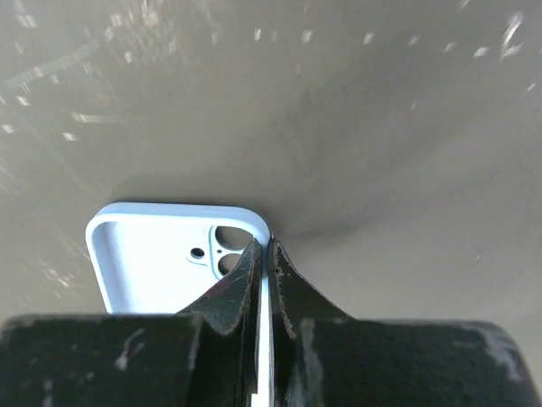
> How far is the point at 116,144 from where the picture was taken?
0.138 m.
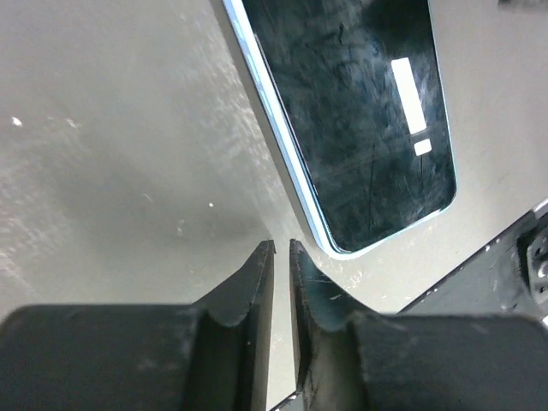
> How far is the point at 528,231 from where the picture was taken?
0.246 m.
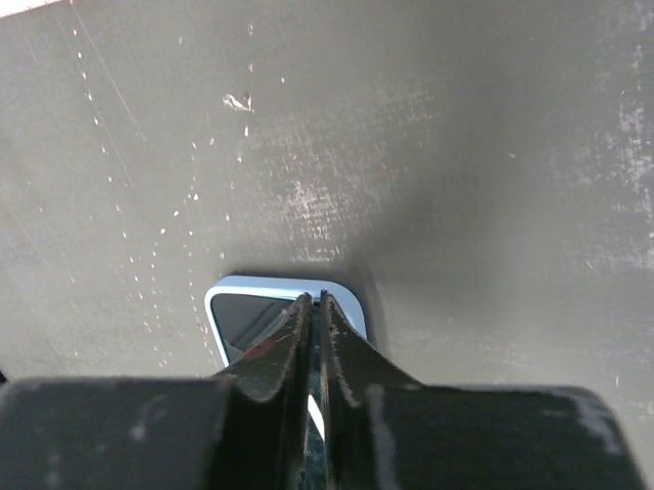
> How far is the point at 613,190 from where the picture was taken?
0.108 m.
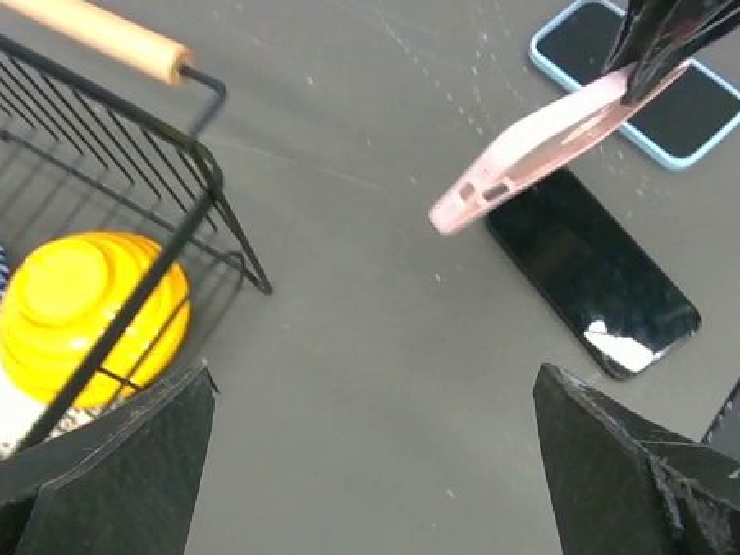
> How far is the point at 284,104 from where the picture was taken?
0.511 m.
